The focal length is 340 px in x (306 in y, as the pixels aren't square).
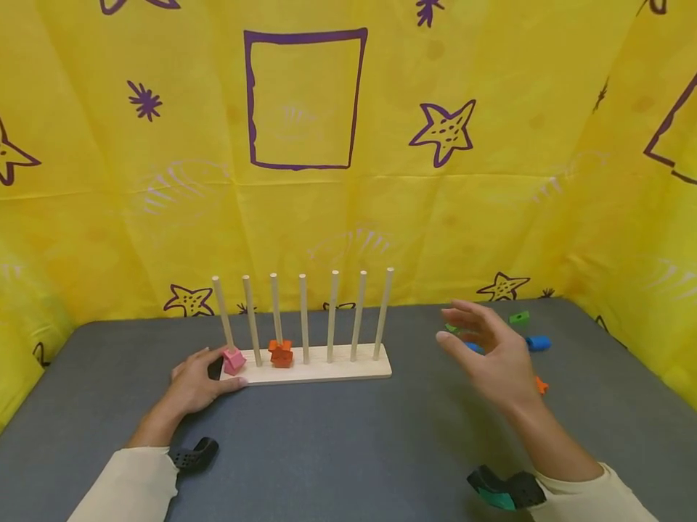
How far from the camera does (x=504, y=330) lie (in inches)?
14.71

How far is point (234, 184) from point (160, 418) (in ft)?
1.204

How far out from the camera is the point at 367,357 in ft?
1.912

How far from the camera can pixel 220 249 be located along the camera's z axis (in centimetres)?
57.0

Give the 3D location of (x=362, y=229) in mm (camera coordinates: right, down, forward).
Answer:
(23, -61, 595)

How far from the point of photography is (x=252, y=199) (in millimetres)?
512

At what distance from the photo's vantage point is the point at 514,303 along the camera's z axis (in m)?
0.760

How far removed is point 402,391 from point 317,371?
0.462 feet

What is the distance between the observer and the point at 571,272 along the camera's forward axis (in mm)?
739

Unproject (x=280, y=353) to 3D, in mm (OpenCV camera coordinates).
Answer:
(-108, 163, 524)

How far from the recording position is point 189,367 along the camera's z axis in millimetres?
476

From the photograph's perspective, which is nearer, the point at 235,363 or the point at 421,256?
the point at 235,363

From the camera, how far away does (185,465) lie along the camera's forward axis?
394mm

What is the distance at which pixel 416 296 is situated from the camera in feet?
2.312

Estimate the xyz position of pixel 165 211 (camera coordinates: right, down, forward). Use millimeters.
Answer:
(-287, -87, 505)

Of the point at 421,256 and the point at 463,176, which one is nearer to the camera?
the point at 463,176

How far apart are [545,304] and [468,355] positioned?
19.52 inches

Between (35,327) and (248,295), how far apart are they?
1.447 feet

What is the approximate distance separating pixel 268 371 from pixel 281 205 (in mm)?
299

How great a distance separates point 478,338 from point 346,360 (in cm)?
22.5

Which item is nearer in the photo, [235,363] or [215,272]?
[235,363]
